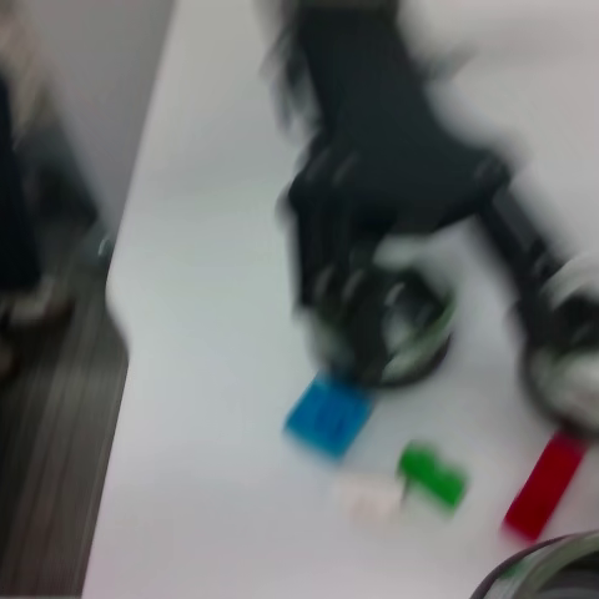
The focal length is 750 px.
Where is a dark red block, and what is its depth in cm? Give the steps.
Position in the image: (530, 511)
Edges: (518, 532), (572, 439)
Size in the image = √((572 - 518)² + (532 - 439)²) = 108 px
Real size ≈ 5.0 cm
Distance from the camera = focal length · real size / size in the image = 750 · 5.0 / 108 = 34.7 cm
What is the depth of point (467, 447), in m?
0.36
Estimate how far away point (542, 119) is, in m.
0.48
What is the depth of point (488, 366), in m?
0.39
